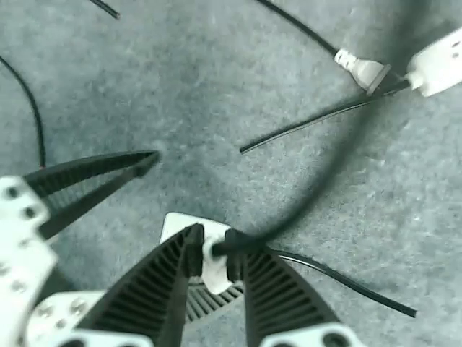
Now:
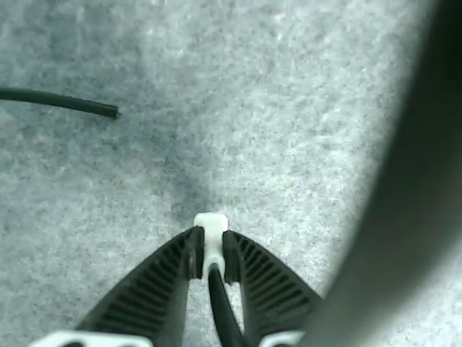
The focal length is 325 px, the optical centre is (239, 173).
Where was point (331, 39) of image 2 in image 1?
out of view
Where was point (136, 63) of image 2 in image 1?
[393, 230]
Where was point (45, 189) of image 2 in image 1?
hidden
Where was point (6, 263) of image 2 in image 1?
hidden
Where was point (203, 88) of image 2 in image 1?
[435, 259]
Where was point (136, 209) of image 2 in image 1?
[362, 324]
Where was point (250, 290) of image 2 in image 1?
on the gripper
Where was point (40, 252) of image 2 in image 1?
hidden
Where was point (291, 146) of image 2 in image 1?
out of view
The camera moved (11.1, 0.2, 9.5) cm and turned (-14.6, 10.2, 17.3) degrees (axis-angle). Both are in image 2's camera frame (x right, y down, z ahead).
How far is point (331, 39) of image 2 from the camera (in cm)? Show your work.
In image 1: out of view, so can't triangulate
Depth by eye ~ 14.8 cm
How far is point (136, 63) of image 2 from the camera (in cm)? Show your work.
In image 1: (393, 230)
Lens distortion: small
Corrected for the turn = (393, 230) rotated by (14.6, -10.2, -17.3) degrees = (325, 110)
Shift in x = 325 - 136 = 189 px
Pixels from centre = 325 - 239 = 86 px
Depth = (focal length * move right - pixels from centre * move ahead) / shift = (325 * 11.1 - 86 * 9.5) / 189 = (3607.5 - 817) / 189 = 2790.5 / 189 = 14.8 cm
